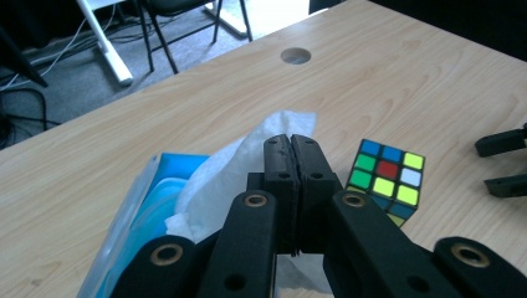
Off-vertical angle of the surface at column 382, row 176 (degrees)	90
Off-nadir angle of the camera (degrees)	39
